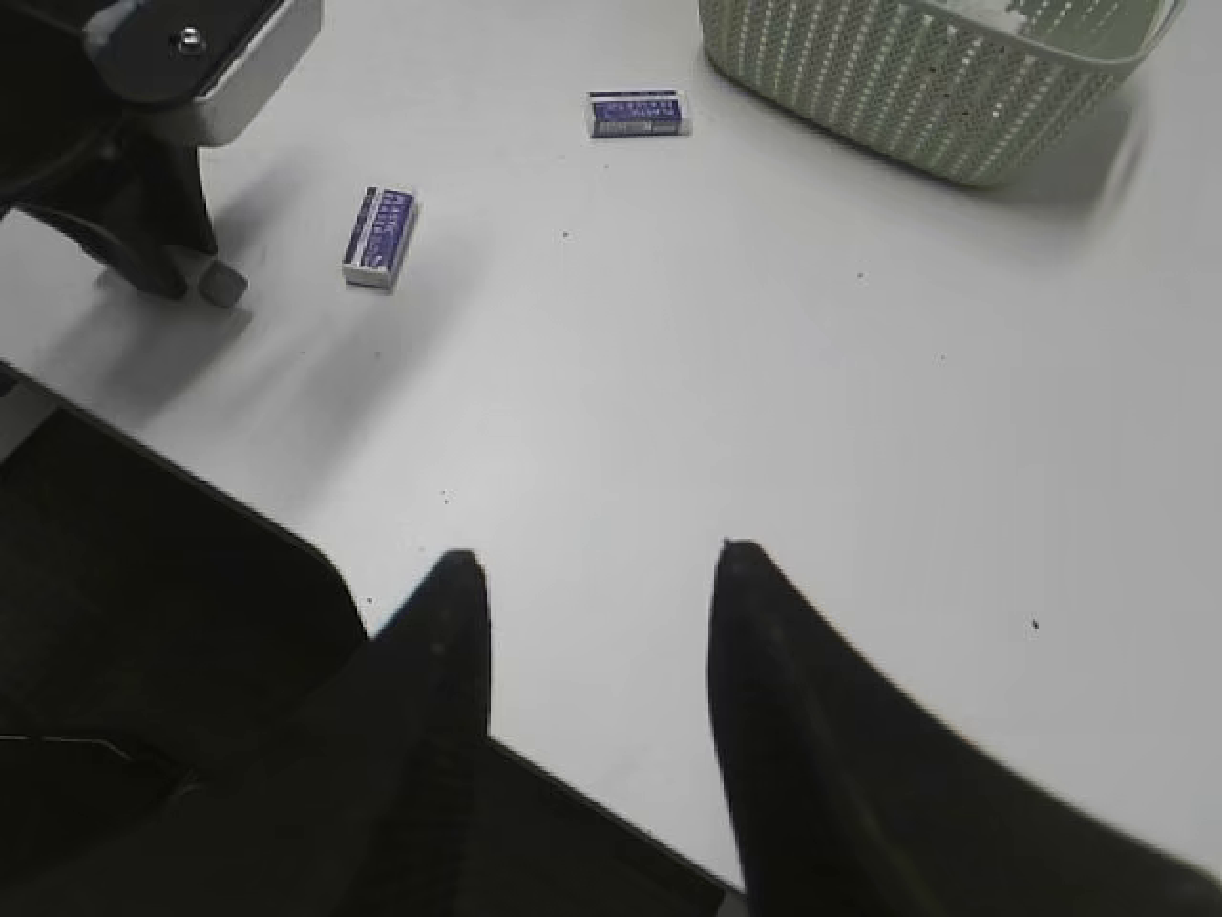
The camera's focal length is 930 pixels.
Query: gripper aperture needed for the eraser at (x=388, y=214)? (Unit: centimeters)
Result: 2.3 cm
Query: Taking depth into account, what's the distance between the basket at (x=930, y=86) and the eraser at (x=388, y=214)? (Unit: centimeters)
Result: 23.5 cm
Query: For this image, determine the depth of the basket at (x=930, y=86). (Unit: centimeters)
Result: 40.1 cm
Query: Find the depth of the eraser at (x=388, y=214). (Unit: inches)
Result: 15.3 in
